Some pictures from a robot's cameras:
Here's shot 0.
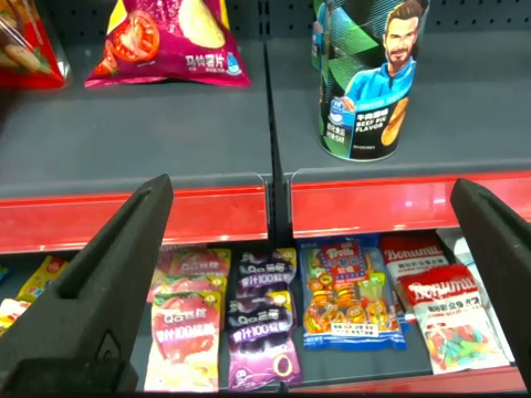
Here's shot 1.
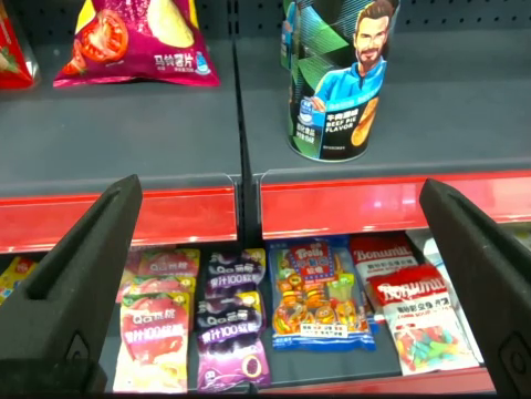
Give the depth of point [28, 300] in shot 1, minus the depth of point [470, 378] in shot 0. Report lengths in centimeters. -47.7 centimeters
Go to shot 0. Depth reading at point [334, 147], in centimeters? 27.4 centimeters
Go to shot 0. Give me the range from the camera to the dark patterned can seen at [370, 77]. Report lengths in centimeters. 22.8 centimeters
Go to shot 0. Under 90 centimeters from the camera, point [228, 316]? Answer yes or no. Yes
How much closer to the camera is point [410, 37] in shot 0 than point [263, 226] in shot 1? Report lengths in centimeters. 4.5 centimeters
